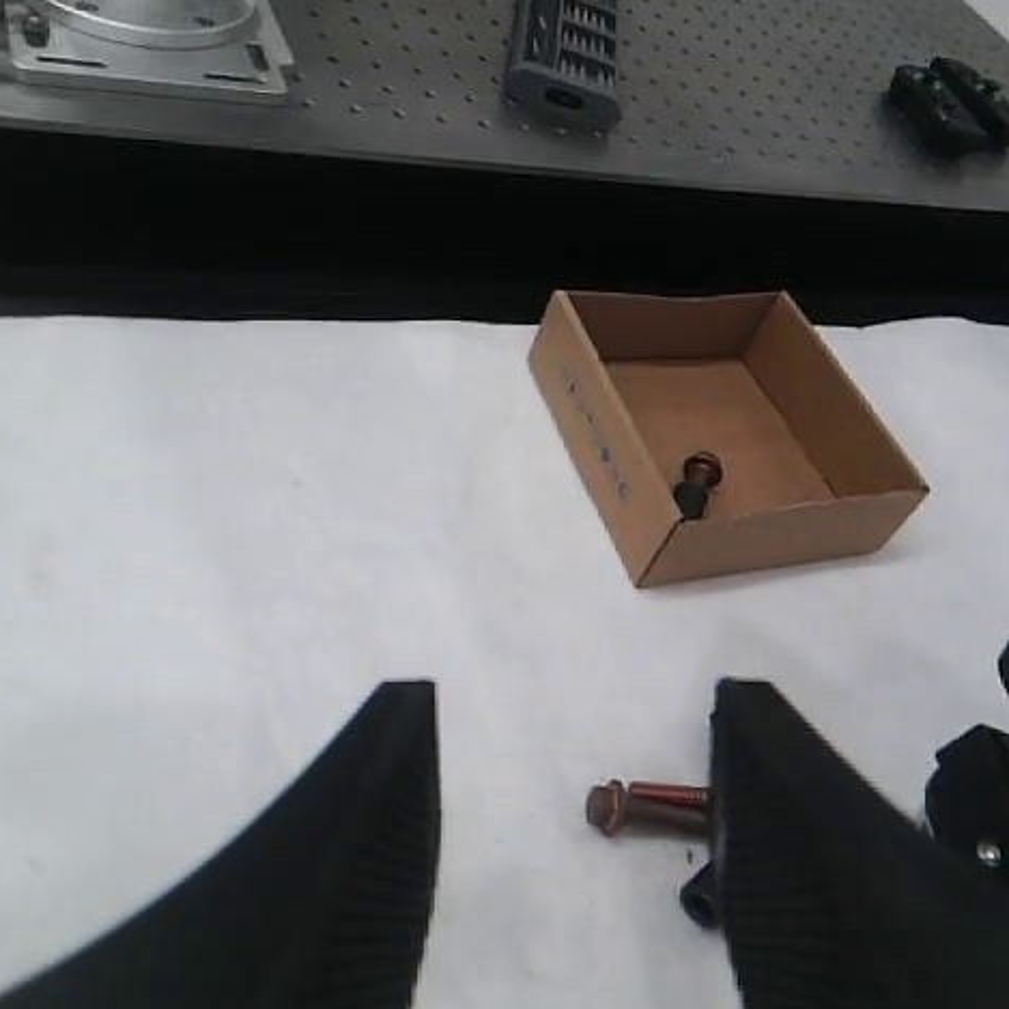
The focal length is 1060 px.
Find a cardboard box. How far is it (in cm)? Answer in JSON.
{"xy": [594, 442], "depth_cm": 50.1}
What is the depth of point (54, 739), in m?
0.35
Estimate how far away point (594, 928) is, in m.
0.37
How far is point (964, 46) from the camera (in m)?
0.95
